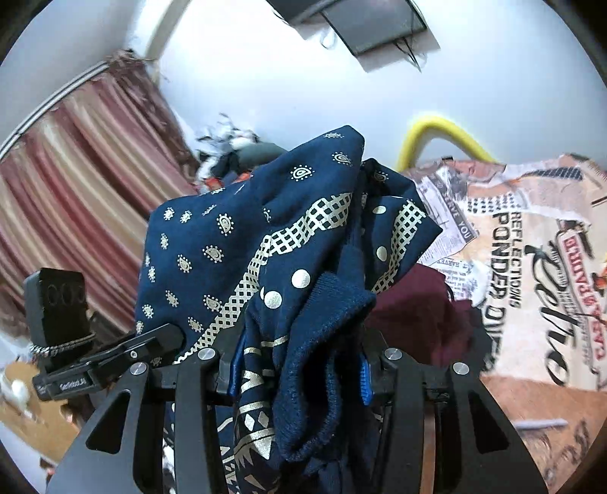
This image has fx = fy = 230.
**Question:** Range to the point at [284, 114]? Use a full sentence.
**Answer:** The distance from the camera to the point at [284, 114] is 132.1cm.

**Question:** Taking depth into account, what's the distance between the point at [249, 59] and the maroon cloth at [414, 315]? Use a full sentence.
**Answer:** The point at [249, 59] and the maroon cloth at [414, 315] sit about 156.7cm from each other.

